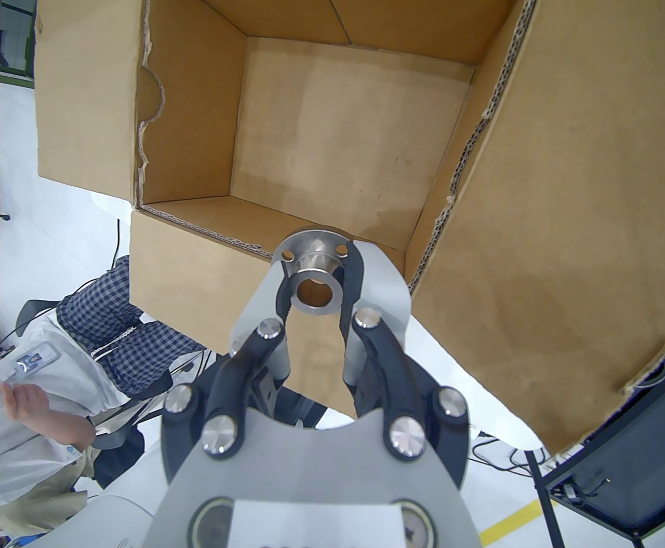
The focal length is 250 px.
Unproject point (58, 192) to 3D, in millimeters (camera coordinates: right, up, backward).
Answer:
(-1748, 478, -1547)

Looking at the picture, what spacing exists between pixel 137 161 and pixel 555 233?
341 millimetres

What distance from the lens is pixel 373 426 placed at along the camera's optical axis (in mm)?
61

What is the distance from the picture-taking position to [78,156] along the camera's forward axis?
247mm

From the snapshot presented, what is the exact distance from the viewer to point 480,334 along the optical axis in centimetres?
14.0

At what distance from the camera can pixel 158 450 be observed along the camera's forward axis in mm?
356

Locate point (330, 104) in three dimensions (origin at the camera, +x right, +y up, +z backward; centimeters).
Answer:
(1.2, 20.3, -30.8)

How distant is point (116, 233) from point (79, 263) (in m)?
0.493

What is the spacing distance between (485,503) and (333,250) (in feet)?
5.646

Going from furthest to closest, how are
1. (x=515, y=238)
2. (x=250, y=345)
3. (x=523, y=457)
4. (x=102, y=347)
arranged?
(x=523, y=457) → (x=102, y=347) → (x=515, y=238) → (x=250, y=345)

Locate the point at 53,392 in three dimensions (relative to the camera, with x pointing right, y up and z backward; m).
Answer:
(-0.771, -0.372, -0.653)

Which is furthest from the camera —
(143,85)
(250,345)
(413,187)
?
(413,187)

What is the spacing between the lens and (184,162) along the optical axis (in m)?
0.298

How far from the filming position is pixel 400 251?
0.333 metres

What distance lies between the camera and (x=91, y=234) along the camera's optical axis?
1514 mm

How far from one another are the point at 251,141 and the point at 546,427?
1.368 feet

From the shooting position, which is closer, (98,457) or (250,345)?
(250,345)

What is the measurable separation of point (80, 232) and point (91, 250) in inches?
5.85

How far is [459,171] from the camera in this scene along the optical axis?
17.7 centimetres

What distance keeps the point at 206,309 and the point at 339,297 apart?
192 mm

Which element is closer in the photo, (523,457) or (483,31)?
(483,31)

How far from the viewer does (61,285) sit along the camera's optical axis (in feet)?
5.670

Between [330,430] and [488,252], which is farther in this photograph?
[488,252]
